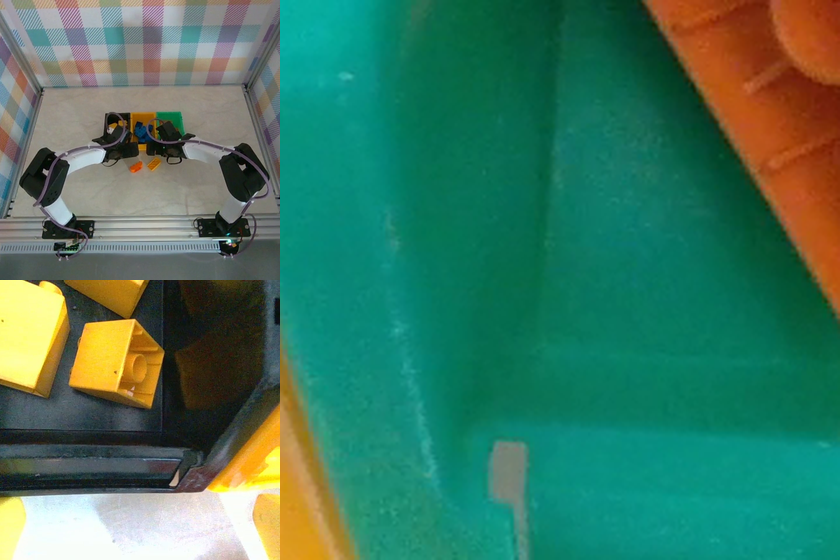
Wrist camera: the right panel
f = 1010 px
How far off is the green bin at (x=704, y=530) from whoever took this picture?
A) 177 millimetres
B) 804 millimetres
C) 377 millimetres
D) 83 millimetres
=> D)
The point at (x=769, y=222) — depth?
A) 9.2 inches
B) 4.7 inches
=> B)
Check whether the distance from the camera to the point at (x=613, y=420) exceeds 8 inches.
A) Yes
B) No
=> B)
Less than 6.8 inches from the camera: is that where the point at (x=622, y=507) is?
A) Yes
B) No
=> A)
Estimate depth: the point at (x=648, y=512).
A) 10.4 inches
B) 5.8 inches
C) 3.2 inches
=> C)
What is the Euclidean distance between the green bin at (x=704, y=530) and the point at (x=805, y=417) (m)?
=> 0.013 metres
